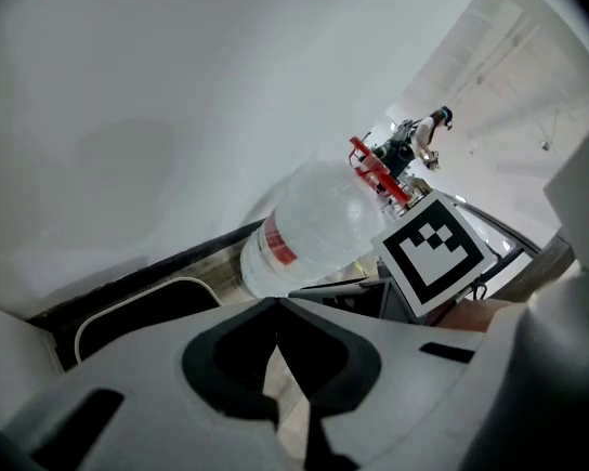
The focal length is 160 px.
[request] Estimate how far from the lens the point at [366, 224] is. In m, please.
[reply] 0.360
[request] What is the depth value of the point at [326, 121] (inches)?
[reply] 14.1
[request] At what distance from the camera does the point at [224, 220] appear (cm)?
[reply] 40.6
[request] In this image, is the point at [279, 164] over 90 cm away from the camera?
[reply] nope
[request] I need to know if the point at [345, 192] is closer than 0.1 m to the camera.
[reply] nope
